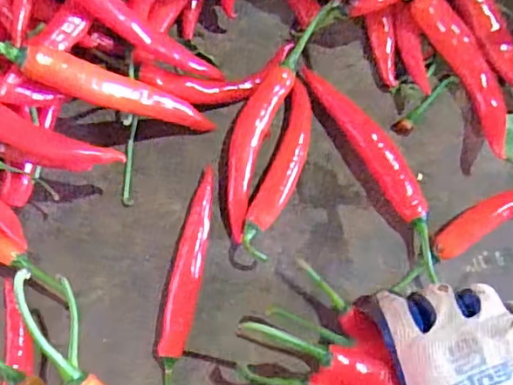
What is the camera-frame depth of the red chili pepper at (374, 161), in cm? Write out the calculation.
Edge pixels: (306, 66), (403, 288)
Physical span parallel to the image plane ≈ 16.4 cm
Span in pixels = √((403 - 306)² + (288 - 66)²) = 242 px
Focal length ≈ 540 px
Distance from the camera = focal length × physical span / span in pixels = 540 × 16.4 / 242 = 36.6 cm
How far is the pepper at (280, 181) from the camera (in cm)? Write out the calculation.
Edge pixels: (309, 97), (251, 255)
Physical span parallel to the image plane ≈ 11.5 cm
Span in pixels = √((309 - 251)² + (255 - 97)²) = 168 px
Distance from the camera = focal length × physical span / span in pixels = 540 × 11.5 / 168 = 37.0 cm
